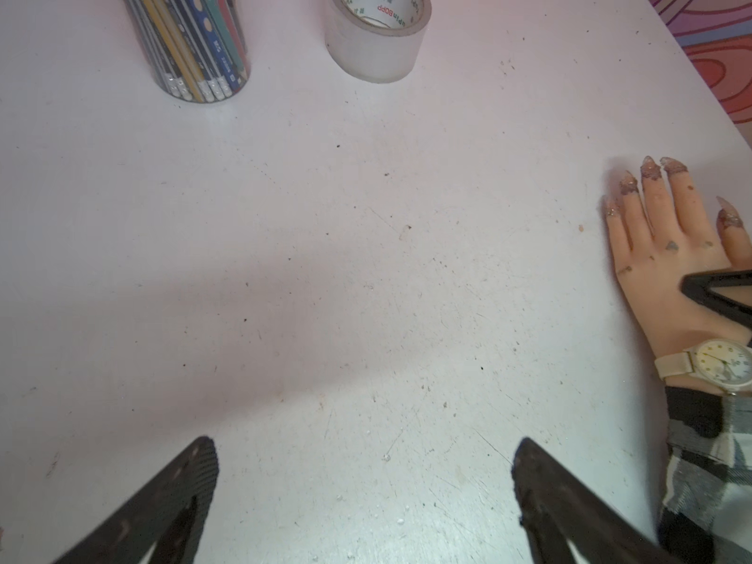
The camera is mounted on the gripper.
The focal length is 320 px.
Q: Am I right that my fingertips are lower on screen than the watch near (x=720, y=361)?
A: Yes.
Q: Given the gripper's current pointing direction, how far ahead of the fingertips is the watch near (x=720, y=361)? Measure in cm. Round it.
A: Looks like 11 centimetres.
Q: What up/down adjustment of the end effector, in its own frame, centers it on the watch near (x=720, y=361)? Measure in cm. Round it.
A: Go 6 centimetres down.
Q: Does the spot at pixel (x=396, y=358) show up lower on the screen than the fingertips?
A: No.
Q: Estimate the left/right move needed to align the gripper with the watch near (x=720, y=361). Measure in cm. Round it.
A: Best guess: 26 centimetres right.
